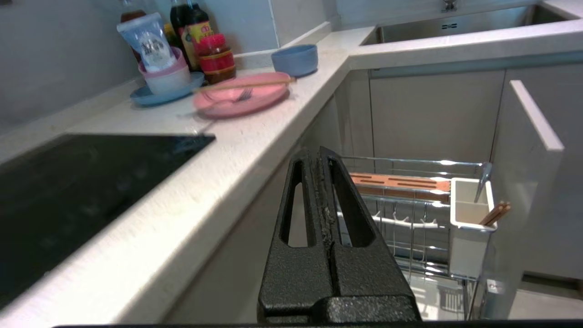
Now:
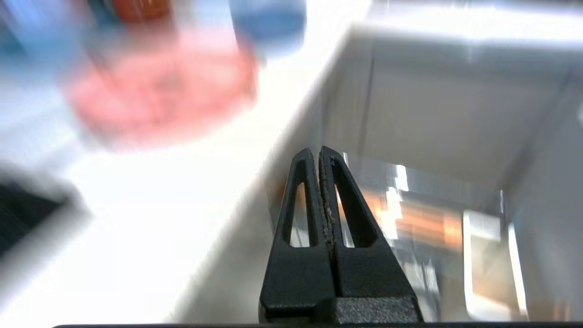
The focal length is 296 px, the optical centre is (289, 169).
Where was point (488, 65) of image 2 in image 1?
[451, 69]
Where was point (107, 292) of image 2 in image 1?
[229, 161]
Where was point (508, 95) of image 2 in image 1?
[472, 88]
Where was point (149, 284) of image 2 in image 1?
[247, 157]
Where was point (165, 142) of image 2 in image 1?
[244, 119]
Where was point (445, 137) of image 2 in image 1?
[437, 129]
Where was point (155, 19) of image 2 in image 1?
[227, 71]
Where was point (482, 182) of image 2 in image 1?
[477, 162]
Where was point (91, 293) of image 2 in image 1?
[223, 162]
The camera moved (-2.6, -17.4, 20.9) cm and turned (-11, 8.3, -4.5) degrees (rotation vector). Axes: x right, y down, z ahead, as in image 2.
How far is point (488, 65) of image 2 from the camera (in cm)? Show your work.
In image 1: (451, 69)
Lens distortion: small
Corrected for the turn = (451, 69) rotated by (11, -8.3, 4.5) degrees = (419, 22)
Parallax in x = 419 - 488 = -69 px
Pixels from centre = 419 - 289 = 130 px
Depth = (focal length × move right - pixels from centre × move ahead) / parallax = (296 × (-2.6) - 130 × 20.9) / (-69) = (-769.6 - 2717) / (-69) = -3486.6 / (-69) = 50.5 cm
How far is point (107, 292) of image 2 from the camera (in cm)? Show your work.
In image 1: (229, 161)
Lens distortion: small
Corrected for the turn = (229, 161) rotated by (11, -8.3, 4.5) degrees = (184, 95)
Parallax in y = 95 - 292 = -197 px
Pixels from centre = 95 - 169 = -74 px
Depth = (focal length × move down - pixels from centre × move ahead) / parallax = (296 × (-17.4) - (-74) × 20.9) / (-197) = (-5150.4 - (-1546.6)) / (-197) = -3603.8 / (-197) = 18.3 cm
